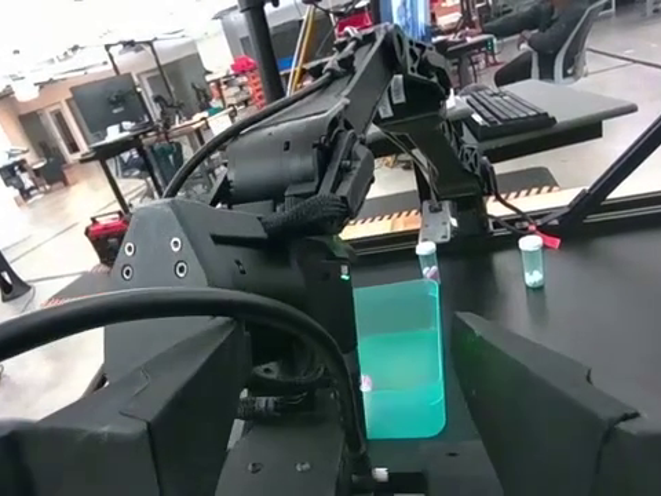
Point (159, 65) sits four hundred fifty centimetres from the camera.
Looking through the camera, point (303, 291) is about nineteen centimetres away.
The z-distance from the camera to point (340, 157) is twenty-two centimetres.
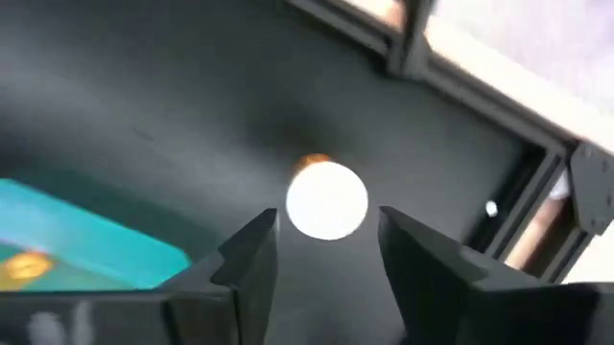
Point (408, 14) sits twenty-two centimetres from the camera.
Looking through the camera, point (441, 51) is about twenty-three centimetres away.
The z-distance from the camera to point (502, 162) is twenty-five centimetres.
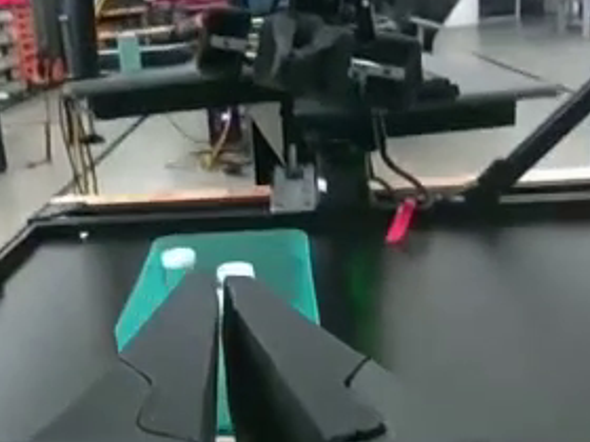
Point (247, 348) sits nine centimetres from the camera.
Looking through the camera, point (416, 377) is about forty-one centimetres away.
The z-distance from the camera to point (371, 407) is seven centimetres.
